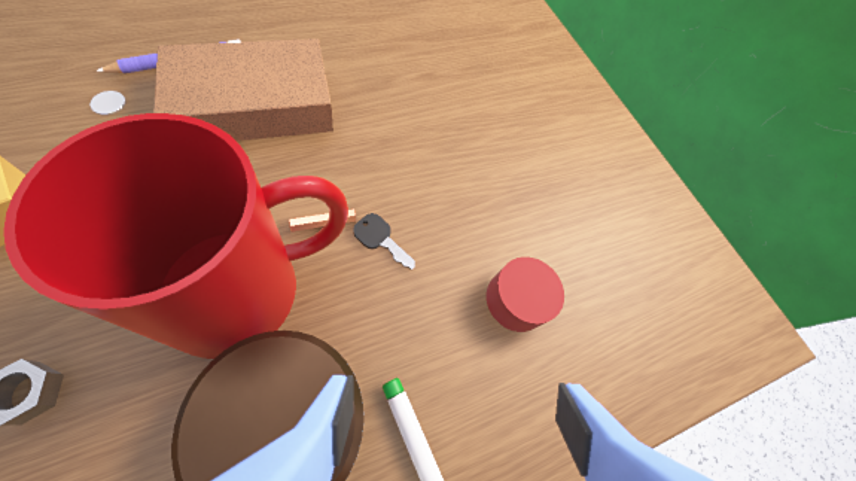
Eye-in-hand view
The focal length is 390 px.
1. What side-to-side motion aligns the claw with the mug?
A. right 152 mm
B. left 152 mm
B
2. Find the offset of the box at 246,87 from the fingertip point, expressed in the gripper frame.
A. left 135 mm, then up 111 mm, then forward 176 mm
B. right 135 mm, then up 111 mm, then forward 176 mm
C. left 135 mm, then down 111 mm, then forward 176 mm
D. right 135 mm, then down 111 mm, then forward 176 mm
A
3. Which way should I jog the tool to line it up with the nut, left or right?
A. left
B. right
A
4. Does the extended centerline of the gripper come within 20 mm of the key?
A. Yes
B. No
B
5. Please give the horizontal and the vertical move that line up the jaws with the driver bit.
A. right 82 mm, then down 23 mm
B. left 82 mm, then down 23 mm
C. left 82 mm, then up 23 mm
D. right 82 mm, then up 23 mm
C
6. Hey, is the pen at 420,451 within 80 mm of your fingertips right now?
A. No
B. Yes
A
